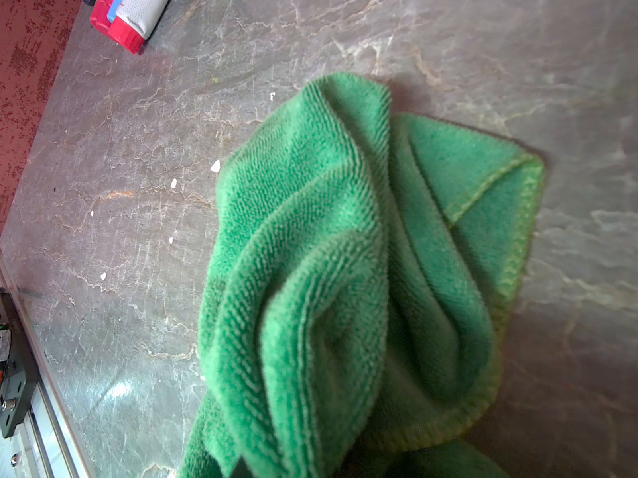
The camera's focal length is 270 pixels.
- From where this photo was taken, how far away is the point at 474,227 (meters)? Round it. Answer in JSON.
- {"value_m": 0.10}
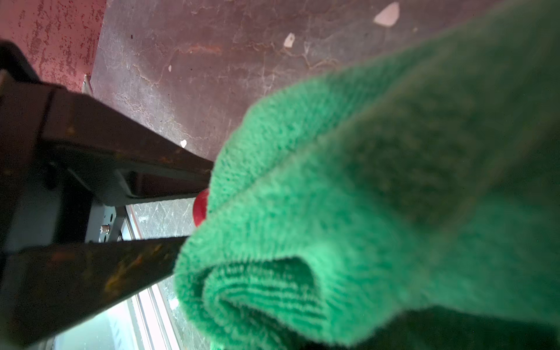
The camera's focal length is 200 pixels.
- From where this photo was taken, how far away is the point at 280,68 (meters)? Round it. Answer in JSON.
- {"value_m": 0.11}
